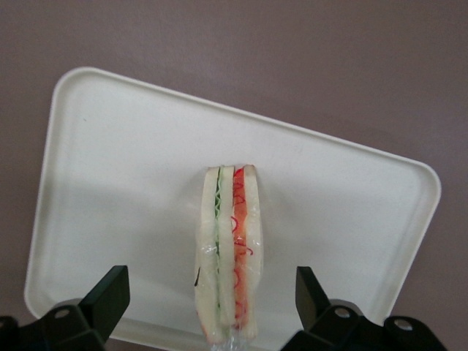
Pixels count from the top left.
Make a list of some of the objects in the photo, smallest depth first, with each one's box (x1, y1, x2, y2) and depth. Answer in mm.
1. wrapped sandwich: [195, 165, 263, 350], 220 mm
2. white plastic tray: [25, 68, 440, 351], 276 mm

